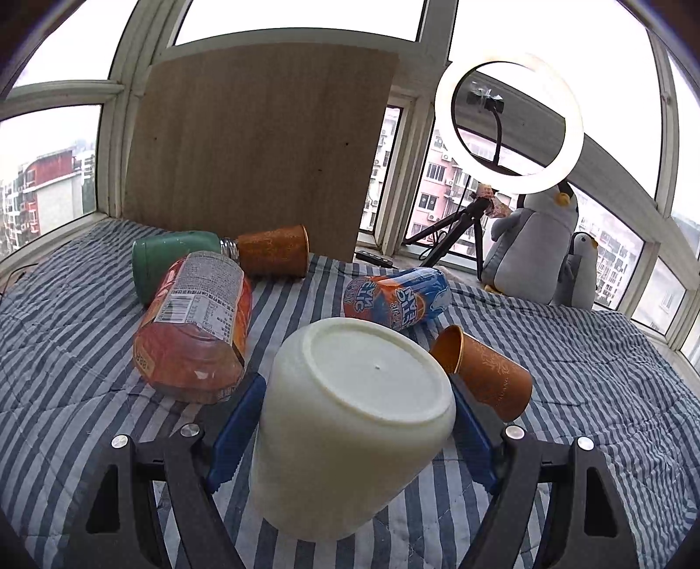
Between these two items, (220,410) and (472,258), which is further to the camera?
(472,258)

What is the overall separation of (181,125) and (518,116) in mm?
673

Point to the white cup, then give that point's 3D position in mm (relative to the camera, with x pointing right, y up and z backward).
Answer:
[350,420], at (0, -34, -72)

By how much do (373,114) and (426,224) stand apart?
0.889 ft

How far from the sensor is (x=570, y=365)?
301 millimetres

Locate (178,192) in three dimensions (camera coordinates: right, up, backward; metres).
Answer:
(-0.349, 0.224, -0.430)

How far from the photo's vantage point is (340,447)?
73 mm

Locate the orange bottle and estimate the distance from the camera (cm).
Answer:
(197, 328), 13.6 cm

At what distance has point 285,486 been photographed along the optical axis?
88 millimetres

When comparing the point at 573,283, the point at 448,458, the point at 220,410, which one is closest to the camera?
the point at 220,410

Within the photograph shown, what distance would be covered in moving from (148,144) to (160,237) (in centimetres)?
38.6

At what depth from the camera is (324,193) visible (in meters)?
0.433

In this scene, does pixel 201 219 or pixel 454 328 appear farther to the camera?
pixel 201 219

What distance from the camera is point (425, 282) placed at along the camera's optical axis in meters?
0.289

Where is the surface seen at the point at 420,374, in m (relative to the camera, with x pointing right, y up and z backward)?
(0.027, -0.028, -0.102)

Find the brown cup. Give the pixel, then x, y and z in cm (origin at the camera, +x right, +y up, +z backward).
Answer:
(486, 372), at (10.0, -5.1, -17.6)

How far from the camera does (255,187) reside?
1.409 feet

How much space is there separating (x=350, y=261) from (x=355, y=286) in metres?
0.216

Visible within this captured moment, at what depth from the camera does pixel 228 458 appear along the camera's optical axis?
72 millimetres

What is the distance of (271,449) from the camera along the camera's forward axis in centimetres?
8.7
